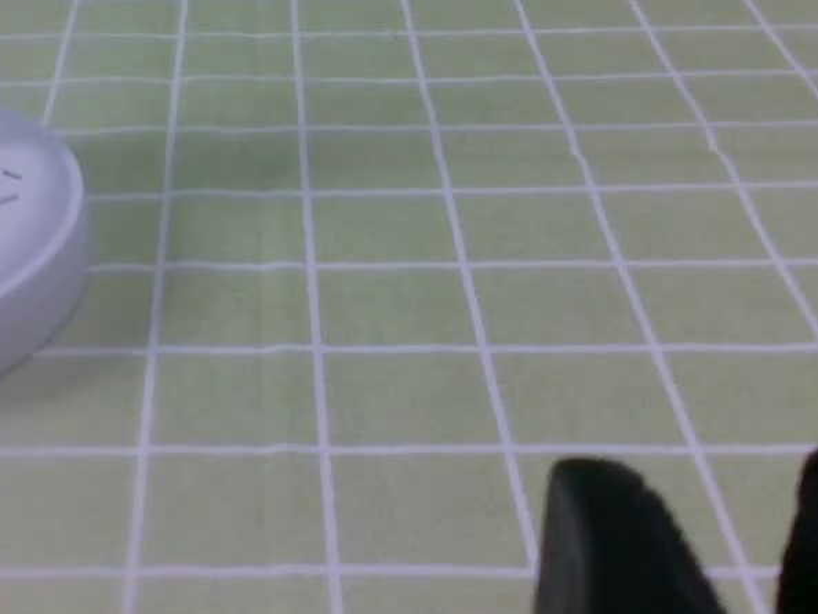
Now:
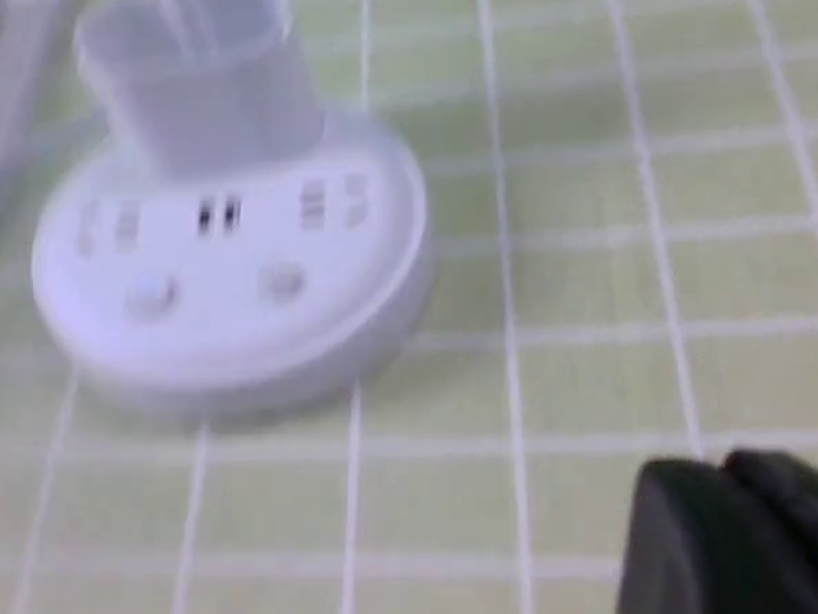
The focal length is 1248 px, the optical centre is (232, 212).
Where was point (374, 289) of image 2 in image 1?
[9, 276]
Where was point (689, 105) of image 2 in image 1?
[357, 163]
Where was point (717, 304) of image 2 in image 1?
[362, 330]
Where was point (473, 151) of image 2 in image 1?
[143, 184]
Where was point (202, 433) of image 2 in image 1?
out of view
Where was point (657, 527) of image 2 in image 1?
on the gripper
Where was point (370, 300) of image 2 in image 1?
[3, 287]
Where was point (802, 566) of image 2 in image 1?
on the gripper
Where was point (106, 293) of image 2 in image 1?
out of view
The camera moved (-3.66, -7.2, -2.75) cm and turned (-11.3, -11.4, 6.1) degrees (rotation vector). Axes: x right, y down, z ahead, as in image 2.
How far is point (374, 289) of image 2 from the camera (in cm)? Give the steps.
Same point in image 1: (9, 276)
Lens distortion: small
Without the rotation = (9, 276) rotated by (11.3, 11.4, -6.1) degrees = (254, 39)
Disparity in y = 39 − 289 = -250 px
Pixels from centre = 39 − 212 = -173 px
Depth = (focal length × move down − pixels from centre × move ahead) / disparity = (1248 × (-7.2) − (-173) × (-2.75)) / (-250) = (-8985.6 − 475.75) / (-250) = -9461.35 / (-250) = 37.8 cm
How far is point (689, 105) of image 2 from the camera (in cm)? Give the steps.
Same point in image 1: (357, 163)
Lens distortion: small
Without the rotation = (357, 163) rotated by (11.3, 11.4, -6.1) degrees = (604, -125)
Disparity in y = -125 − 105 = -230 px
Pixels from centre = -125 − 212 = -337 px
Depth = (focal length × move down − pixels from centre × move ahead) / disparity = (1248 × (-7.2) − (-337) × (-2.75)) / (-230) = (-8985.6 − 926.75) / (-230) = -9912.35 / (-230) = 43.1 cm
